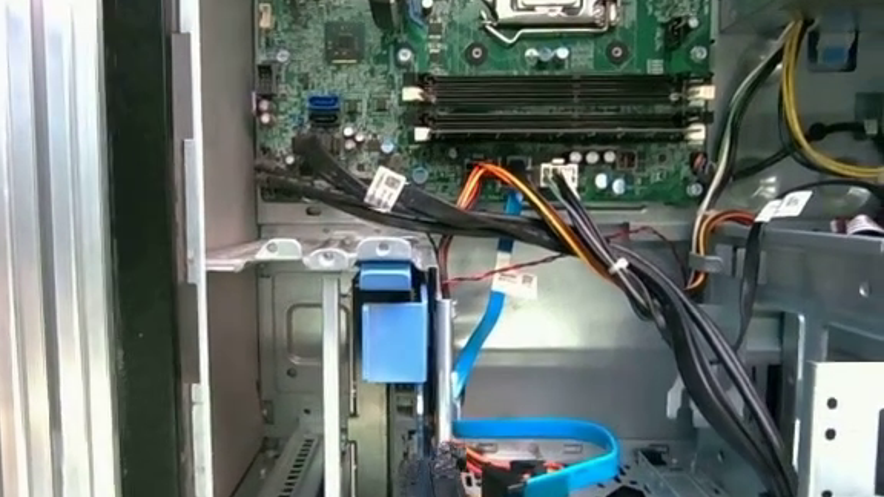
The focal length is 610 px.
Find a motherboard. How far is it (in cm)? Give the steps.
Location: (456, 20)
Edges: (257, 38), (709, 38)
Apparent size = 709 - 257 = 452 px
Actual size ≈ 24.3 cm
Distance from the camera = focal length · actual size / apparent size = 610 · 24.3 / 452 = 32.8 cm
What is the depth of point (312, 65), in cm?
32.9
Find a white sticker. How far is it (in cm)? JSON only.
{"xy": [387, 184], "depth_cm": 26.1}
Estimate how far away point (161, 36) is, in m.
0.18
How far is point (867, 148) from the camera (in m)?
0.33
